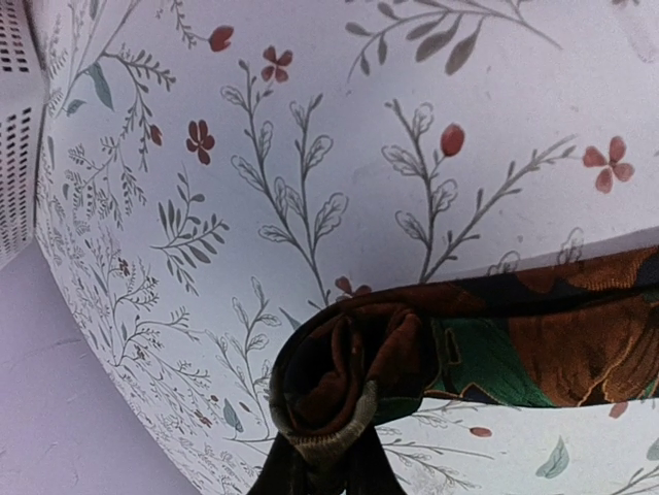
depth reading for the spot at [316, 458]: 2.6 inches.
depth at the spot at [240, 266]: 5.4 inches.
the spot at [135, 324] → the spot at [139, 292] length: 1.8 inches.
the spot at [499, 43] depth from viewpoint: 2.5 inches.
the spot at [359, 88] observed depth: 3.4 inches.
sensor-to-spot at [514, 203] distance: 3.0 inches.
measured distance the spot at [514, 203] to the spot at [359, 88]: 1.9 inches.
